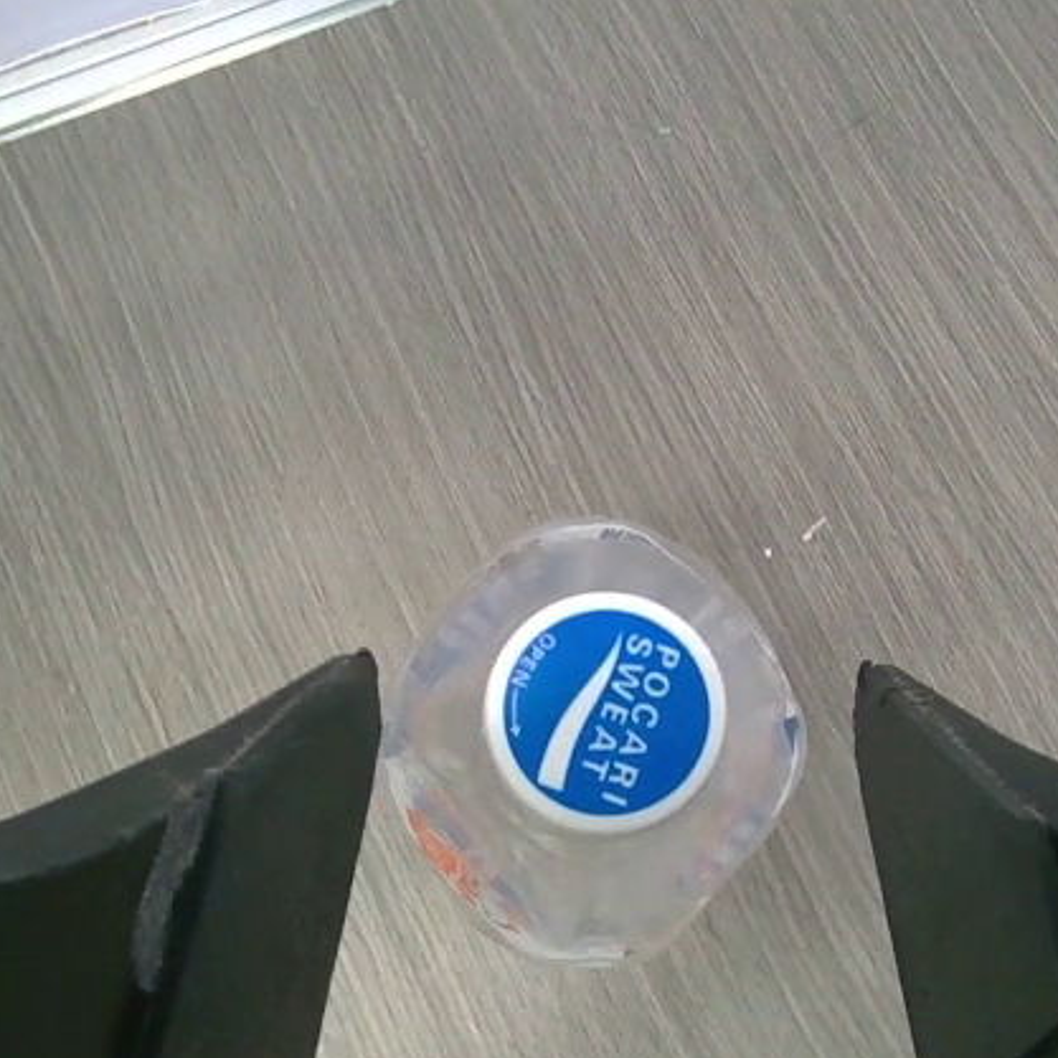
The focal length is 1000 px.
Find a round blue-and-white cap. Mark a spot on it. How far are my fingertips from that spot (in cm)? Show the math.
Where the fingertips would meet: pixel (614, 684), depth ~ 14.9 cm
Round blue-and-white cap: pixel (605, 704), depth ~ 11.7 cm
Ahead = object depth - fingertip depth = 11.7 - 14.9 = -3.2 cm
Right of the fingertips ~ 0.0 cm
Down from the fingertips ~ -0.2 cm
Straight-line distance = sqrt(ahead**2 + right**2 + down**2) = sqrt((-3.2)**2 + 0.0**2 + (-0.2)**2) = 3.2 cm
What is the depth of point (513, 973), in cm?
29.2
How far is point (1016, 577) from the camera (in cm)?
32.5
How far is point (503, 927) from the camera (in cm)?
15.9
